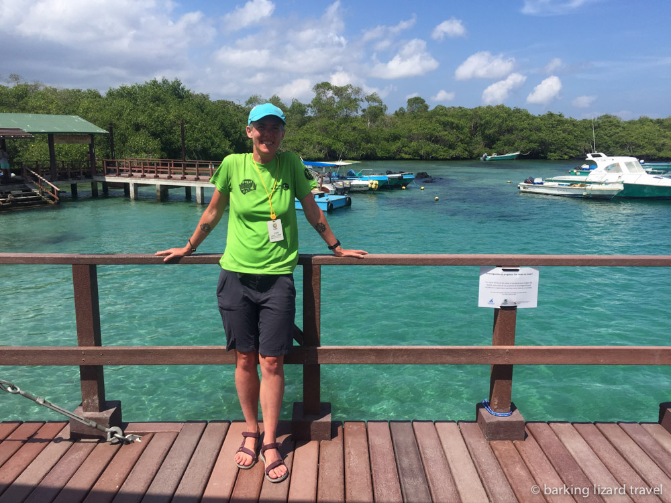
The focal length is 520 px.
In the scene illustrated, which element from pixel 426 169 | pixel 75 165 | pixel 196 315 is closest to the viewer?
pixel 196 315

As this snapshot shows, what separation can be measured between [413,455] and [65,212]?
28.0 meters

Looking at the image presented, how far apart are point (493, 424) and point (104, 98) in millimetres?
57012

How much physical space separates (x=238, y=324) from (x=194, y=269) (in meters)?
13.5

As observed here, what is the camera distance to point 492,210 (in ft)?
106

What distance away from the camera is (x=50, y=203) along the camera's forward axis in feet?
92.5

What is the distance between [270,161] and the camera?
9.55 feet

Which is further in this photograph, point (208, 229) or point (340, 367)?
point (340, 367)

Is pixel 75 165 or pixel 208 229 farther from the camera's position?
pixel 75 165

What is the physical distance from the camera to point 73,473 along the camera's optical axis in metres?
2.88

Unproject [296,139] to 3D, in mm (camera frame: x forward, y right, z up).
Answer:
(75062, -5608, 16335)

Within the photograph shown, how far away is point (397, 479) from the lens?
286 cm

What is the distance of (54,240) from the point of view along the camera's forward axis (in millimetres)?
20594

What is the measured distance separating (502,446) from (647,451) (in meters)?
0.87

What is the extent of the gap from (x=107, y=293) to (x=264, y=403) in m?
11.9

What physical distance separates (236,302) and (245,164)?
767 mm

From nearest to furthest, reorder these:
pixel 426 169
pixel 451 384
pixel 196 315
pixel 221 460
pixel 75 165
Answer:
pixel 221 460 → pixel 451 384 → pixel 196 315 → pixel 75 165 → pixel 426 169

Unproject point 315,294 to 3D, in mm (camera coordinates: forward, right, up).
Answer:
(3162, -125, -265)

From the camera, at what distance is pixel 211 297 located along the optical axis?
12.9 metres

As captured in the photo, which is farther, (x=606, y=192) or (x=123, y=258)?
(x=606, y=192)

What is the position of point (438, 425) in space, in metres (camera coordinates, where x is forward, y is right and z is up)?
(3.46, 0.69, -1.16)

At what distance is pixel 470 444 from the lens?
321 centimetres

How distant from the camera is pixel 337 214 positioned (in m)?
29.8
